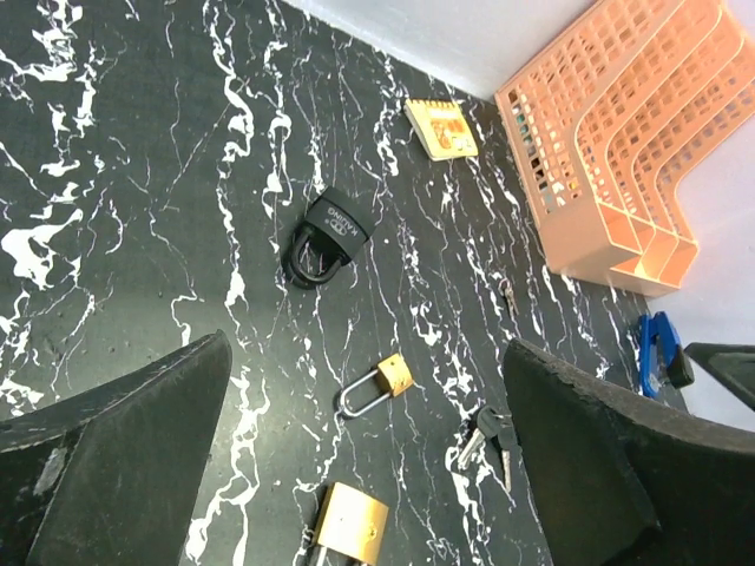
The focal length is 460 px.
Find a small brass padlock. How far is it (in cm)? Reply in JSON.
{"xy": [392, 374], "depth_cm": 37.8}
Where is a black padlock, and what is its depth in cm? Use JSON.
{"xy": [336, 226], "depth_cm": 38.8}
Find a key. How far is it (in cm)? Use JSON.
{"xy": [488, 423], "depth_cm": 42.1}
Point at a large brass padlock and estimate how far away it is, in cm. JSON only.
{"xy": [352, 519], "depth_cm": 30.4}
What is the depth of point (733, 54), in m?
0.617
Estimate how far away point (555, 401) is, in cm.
10.5
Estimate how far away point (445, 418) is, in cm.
41.0
